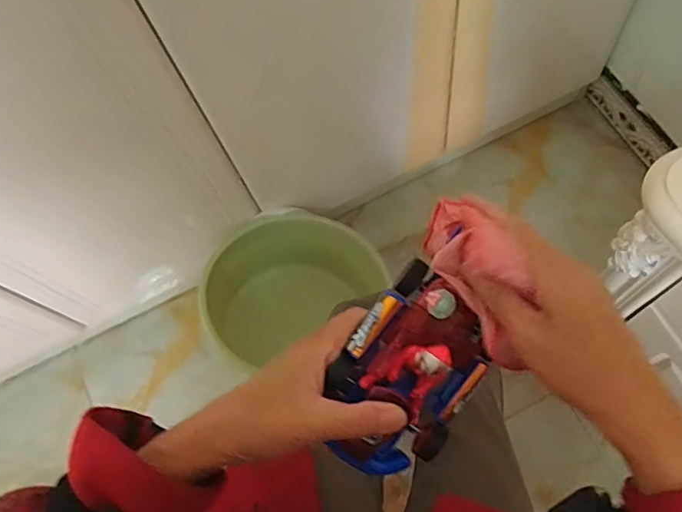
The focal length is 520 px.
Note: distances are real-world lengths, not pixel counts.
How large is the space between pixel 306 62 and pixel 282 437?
1.887ft

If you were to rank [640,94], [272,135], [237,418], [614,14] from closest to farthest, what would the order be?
1. [237,418]
2. [272,135]
3. [614,14]
4. [640,94]

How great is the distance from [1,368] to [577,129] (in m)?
1.246

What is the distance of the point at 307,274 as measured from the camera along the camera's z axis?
991 mm

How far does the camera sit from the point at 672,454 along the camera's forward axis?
217mm

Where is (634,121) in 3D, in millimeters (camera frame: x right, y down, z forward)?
(598, -273, 1015)

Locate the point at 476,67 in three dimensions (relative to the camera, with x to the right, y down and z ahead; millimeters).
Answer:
(229, -317, 862)

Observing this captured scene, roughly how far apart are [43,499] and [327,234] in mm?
696

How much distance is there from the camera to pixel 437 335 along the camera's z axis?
11.76 inches

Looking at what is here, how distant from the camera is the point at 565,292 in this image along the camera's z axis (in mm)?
252

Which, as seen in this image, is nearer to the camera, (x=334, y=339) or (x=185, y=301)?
(x=334, y=339)

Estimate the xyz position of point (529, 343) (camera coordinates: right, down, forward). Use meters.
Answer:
(0.096, 0.044, 0.256)

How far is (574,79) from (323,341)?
3.125 ft

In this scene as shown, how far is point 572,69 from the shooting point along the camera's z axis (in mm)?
980

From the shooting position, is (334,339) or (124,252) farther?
(124,252)

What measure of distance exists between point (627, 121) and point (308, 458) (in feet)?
3.175

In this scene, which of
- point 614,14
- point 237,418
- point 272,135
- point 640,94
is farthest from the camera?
point 640,94

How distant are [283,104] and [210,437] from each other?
1.867ft

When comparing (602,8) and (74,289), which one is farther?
(74,289)

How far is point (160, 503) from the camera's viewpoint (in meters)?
0.284

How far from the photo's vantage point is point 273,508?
40.7 cm

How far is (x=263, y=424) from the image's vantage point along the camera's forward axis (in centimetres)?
28.6

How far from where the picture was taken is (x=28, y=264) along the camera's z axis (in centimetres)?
94.0
